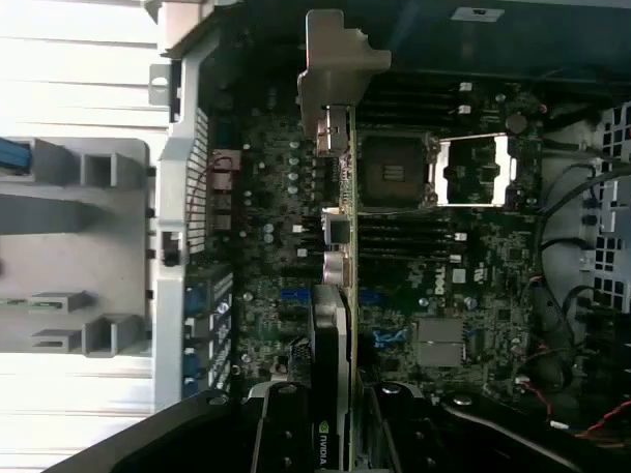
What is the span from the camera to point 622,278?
0.362m

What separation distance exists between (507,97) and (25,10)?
0.463m

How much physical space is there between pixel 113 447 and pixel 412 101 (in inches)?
14.27

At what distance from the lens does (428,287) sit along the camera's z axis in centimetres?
38.4

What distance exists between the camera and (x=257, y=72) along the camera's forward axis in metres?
0.370

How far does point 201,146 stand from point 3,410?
33.4cm

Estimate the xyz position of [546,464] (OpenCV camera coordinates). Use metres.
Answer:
(0.046, 0.045, 0.080)

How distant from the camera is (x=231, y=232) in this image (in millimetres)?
370

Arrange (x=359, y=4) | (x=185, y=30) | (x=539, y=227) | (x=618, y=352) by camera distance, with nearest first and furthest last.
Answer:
1. (x=185, y=30)
2. (x=359, y=4)
3. (x=618, y=352)
4. (x=539, y=227)

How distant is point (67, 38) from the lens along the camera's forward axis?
384 mm

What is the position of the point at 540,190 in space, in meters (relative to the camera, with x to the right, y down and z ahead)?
(0.212, -0.043, 0.384)

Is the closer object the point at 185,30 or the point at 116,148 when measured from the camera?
the point at 185,30

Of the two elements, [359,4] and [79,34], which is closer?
[359,4]

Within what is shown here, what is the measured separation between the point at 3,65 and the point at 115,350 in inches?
11.52

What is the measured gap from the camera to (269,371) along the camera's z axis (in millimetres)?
379

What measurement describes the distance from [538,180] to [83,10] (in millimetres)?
462

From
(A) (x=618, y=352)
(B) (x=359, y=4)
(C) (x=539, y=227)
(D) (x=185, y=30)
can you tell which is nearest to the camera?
(D) (x=185, y=30)

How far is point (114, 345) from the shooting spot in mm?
352

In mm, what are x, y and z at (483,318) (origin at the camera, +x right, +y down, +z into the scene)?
(159, 78, 386)

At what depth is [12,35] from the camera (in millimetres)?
383

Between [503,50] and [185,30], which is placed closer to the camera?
[185,30]

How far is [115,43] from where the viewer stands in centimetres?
38.6

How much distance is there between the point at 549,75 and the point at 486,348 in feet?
0.843
